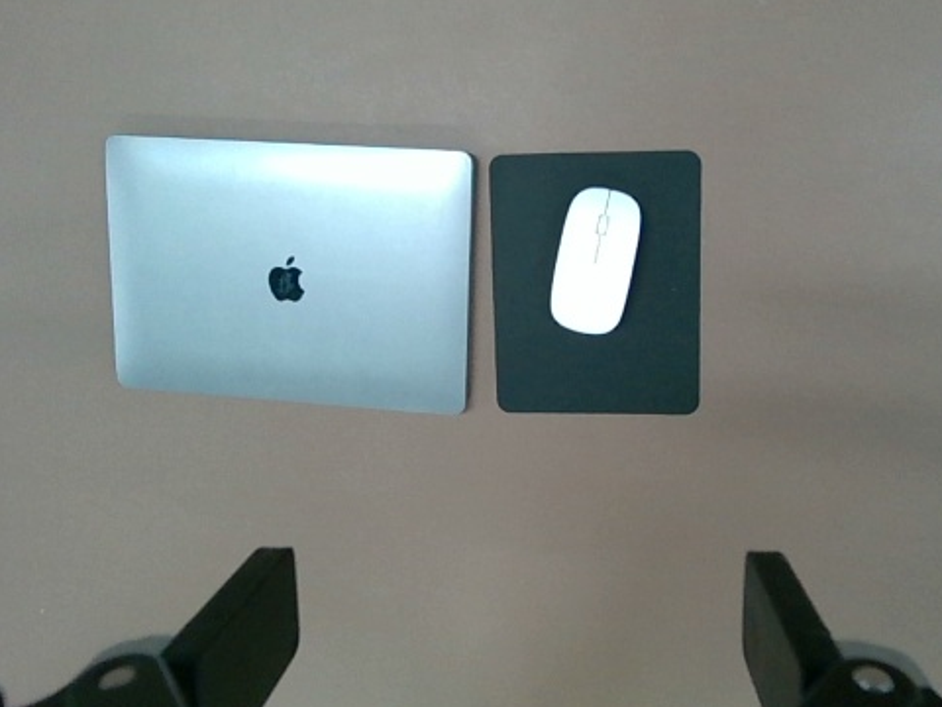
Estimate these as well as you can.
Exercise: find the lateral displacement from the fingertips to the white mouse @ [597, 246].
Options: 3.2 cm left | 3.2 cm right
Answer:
3.2 cm right
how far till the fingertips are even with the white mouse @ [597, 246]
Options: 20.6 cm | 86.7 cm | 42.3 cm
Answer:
42.3 cm
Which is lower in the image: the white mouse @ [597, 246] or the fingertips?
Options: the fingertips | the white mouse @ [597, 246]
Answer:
the fingertips
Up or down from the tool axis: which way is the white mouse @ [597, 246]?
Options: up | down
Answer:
up
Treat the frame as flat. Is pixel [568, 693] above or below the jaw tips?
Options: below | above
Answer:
below
